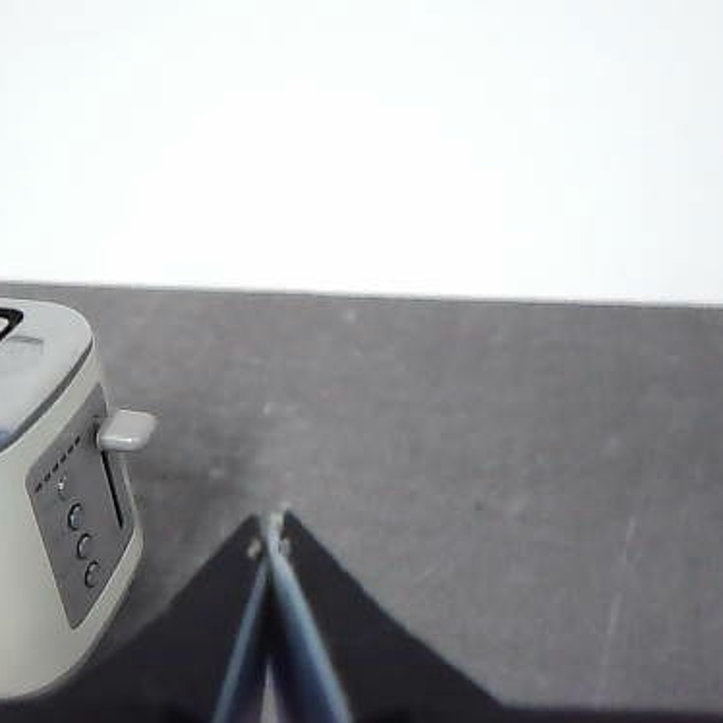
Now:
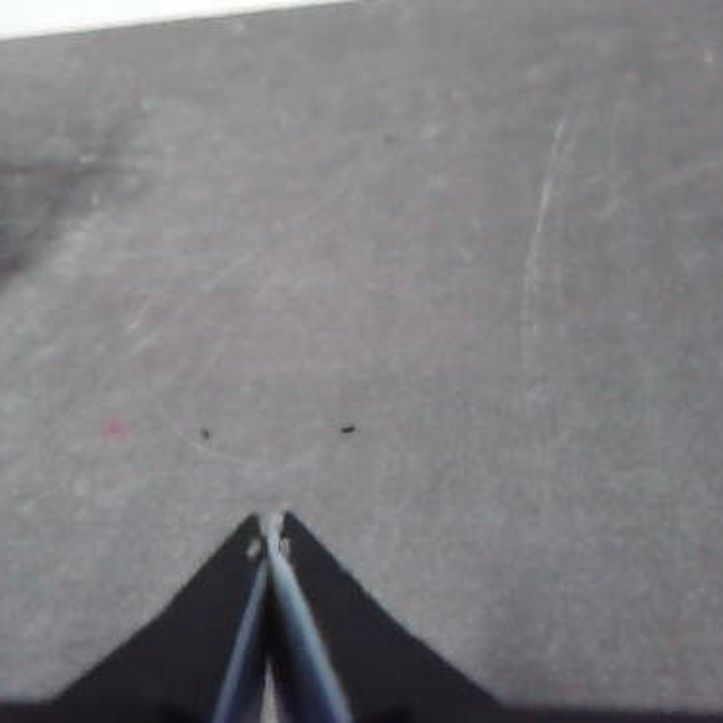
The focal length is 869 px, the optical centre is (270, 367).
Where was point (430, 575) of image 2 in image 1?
out of view
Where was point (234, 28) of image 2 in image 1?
[347, 317]
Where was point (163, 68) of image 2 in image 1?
[283, 361]
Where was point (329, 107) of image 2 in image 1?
[428, 449]
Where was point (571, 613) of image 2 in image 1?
out of view
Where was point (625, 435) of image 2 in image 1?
out of view
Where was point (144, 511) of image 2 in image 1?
out of view
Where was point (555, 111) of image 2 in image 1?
[628, 503]
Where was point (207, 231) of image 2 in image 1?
hidden
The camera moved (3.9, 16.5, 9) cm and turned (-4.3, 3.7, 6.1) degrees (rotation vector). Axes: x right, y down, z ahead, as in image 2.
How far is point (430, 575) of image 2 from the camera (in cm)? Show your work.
In image 1: out of view, so can't triangulate
Depth by eye: about 25.4 cm
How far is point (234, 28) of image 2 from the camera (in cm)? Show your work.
In image 1: (347, 317)
Lens distortion: small
Corrected for the turn = (347, 317) rotated by (4.3, -3.7, -6.1) degrees = (282, 247)
Parallax in y = 247 - 28 = 219 px
Pixels from centre = 247 - 367 = -120 px
Depth = (focal length * move down - pixels from centre * move ahead) / parallax = (869 * 16.5 - (-120) * 9) / 219 = (14338.5 - (-1080)) / 219 = 15418.5 / 219 = 70.4 cm
